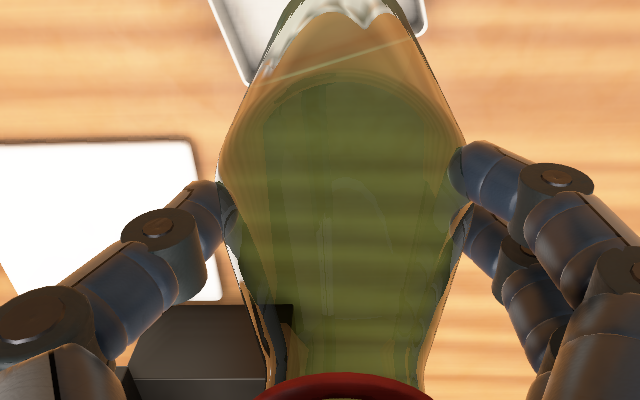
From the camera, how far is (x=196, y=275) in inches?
3.97

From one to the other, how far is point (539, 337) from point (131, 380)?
40.8cm

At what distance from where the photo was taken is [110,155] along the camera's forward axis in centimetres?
37.7

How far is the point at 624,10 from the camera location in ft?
1.049

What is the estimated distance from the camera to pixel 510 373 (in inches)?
21.43

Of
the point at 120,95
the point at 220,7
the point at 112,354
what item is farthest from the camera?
the point at 120,95

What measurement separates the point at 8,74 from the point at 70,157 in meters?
0.074

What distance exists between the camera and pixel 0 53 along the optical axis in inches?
13.65

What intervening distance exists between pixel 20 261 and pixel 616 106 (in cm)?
53.7

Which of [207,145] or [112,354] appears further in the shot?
[207,145]

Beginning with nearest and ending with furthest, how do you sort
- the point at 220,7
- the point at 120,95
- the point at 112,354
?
the point at 112,354 → the point at 220,7 → the point at 120,95

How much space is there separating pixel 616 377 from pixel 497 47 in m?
0.324

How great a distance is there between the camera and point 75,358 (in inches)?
2.79

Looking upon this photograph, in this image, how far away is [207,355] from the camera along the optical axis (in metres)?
0.437

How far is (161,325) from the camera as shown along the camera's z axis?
1.539 ft

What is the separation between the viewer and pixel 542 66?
0.343 m

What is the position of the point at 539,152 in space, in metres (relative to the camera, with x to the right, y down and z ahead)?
(0.180, -0.039, 0.382)

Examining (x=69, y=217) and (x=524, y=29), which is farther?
(x=69, y=217)

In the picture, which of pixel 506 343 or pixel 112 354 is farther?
pixel 506 343

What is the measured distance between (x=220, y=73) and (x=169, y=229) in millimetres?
278

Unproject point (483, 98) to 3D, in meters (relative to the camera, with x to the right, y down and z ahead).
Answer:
(0.125, -0.078, 0.357)

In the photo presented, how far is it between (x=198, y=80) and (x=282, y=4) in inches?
3.42

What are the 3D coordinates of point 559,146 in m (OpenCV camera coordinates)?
(0.195, -0.043, 0.379)
